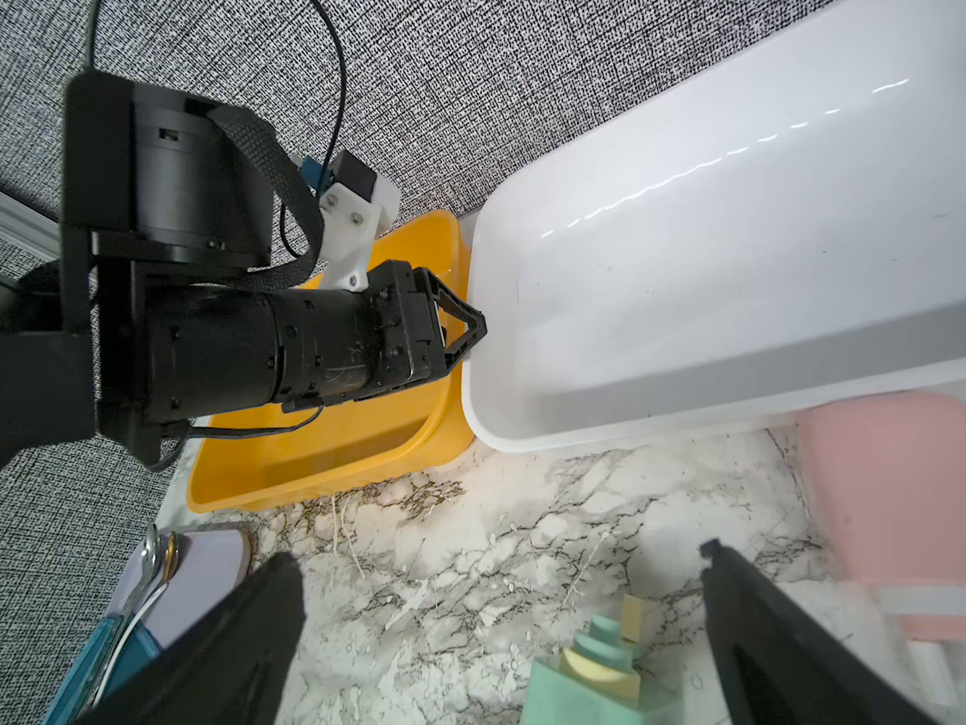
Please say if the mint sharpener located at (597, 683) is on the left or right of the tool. Right.
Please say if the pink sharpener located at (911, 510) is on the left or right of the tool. Right.
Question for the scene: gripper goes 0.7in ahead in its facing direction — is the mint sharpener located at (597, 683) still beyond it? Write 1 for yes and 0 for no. 1
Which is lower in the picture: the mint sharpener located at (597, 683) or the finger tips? The mint sharpener located at (597, 683).
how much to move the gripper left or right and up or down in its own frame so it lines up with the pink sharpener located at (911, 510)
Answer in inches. Right by 5.6in, down by 1.0in.
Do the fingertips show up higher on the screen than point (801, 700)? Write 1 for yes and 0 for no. 1.
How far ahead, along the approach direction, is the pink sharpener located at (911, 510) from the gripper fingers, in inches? 1.7in.
